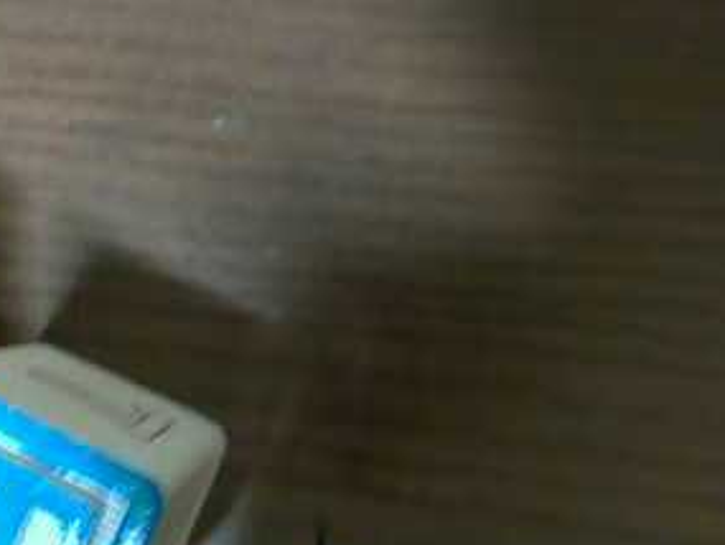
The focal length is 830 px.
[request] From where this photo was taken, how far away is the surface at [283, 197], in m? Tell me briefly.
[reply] Around 0.108 m.
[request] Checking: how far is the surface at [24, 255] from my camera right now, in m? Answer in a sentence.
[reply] The surface at [24, 255] sits about 0.109 m away.
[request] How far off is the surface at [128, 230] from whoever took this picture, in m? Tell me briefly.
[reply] Around 0.109 m.
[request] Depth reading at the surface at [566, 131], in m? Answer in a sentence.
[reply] I'd estimate 0.107 m.
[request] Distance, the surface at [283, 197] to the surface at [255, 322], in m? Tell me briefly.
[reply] approx 0.017 m
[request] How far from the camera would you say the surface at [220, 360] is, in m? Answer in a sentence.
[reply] The surface at [220, 360] sits about 0.108 m away.
